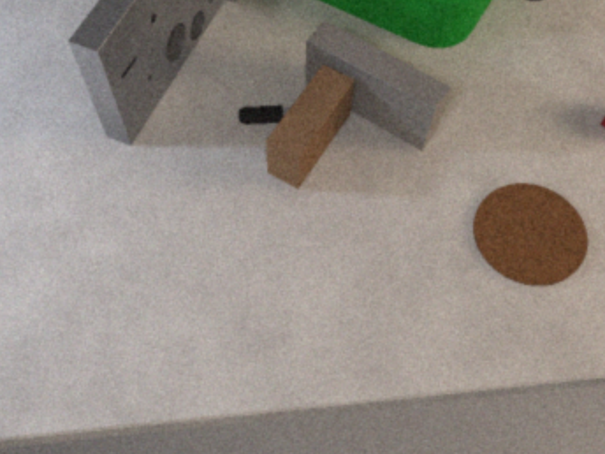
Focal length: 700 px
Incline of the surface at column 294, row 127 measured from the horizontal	0°
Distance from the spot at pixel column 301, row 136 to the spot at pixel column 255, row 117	2.9 in
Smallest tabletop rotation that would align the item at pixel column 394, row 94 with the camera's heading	58°
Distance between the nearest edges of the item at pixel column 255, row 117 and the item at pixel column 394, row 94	1.2 in
